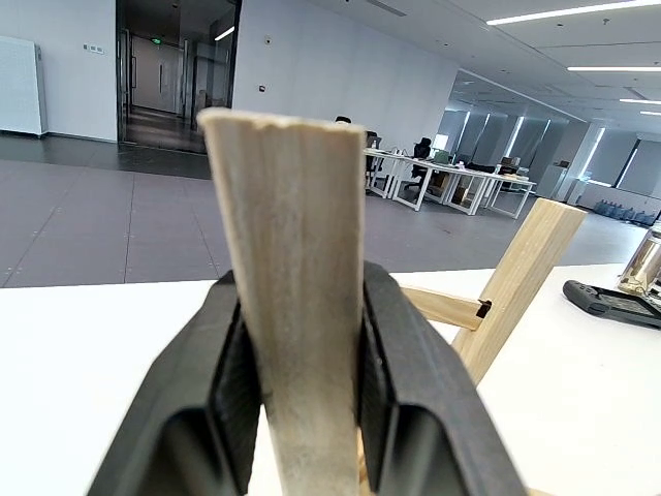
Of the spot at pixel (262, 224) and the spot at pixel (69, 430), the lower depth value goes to the spot at pixel (262, 224).
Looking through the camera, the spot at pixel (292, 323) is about 63 millimetres away.
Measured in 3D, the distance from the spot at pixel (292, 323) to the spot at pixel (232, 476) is 32 millimetres.
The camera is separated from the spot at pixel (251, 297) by 62 millimetres.
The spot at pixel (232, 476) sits 61 millimetres from the camera.
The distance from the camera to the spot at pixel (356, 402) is 73 millimetres.
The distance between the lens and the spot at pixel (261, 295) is 61 millimetres.
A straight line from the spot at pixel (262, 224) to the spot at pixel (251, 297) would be 15 millimetres long.
